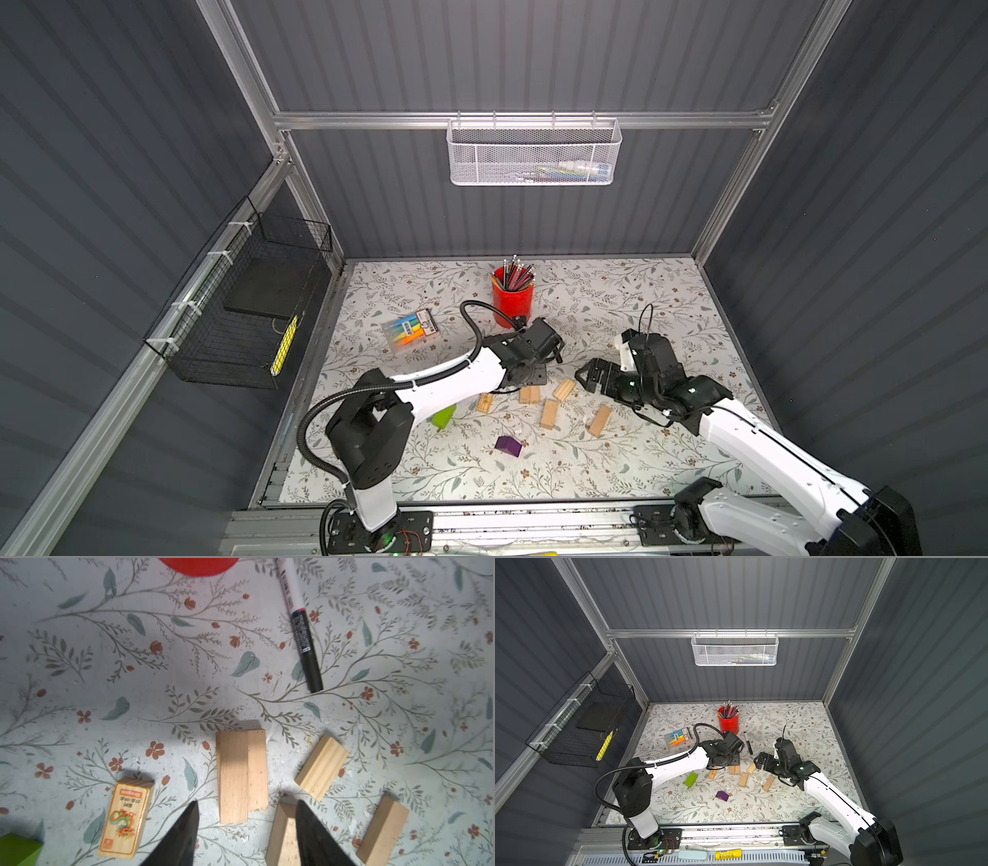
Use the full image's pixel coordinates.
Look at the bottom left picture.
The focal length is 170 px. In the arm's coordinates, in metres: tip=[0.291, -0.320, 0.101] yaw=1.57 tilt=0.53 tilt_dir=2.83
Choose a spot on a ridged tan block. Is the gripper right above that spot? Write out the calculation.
Ridged tan block: pixel (321, 767)
Where the gripper would land: (233, 776)
Gap right in the picture ~ 0.094 m
Gap up in the picture ~ -0.001 m
Picture right, in the arm's axes = (cos(yaw), sin(yaw)) = (cos(1.57), sin(1.57)) = (0.001, 1.000)
Picture up, in the arm's axes = (-sin(yaw), cos(yaw)) = (-1.000, 0.001)
Move = gap right * picture right + gap up * picture up = 0.094 * (0.001, 1.000) + (-0.001) * (-1.000, 0.001) = (0.001, 0.094) m
Target = tip + move = (0.291, -0.320) + (0.001, 0.094) = (0.292, -0.226) m
Length of the move = sqrt(0.001**2 + 0.094**2) = 0.094 m
Lined up (within 0.02 m)? 0.094 >= 0.02, so no
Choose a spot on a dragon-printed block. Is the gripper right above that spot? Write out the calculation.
Dragon-printed block: pixel (125, 819)
Where the gripper would land: (233, 776)
Gap right in the picture ~ -0.093 m
Gap up in the picture ~ -0.034 m
Picture right, in the arm's axes = (cos(yaw), sin(yaw)) = (cos(1.57), sin(1.57)) = (0.001, 1.000)
Picture up, in the arm's axes = (-sin(yaw), cos(yaw)) = (-1.000, 0.001)
Move = gap right * picture right + gap up * picture up = -0.093 * (0.001, 1.000) + (-0.034) * (-1.000, 0.001) = (0.034, -0.093) m
Target = tip + move = (0.291, -0.320) + (0.034, -0.093) = (0.325, -0.413) m
Length of the move = sqrt(0.034**2 + (-0.093)**2) = 0.099 m
Lined up (within 0.02 m)? 0.099 >= 0.02, so no
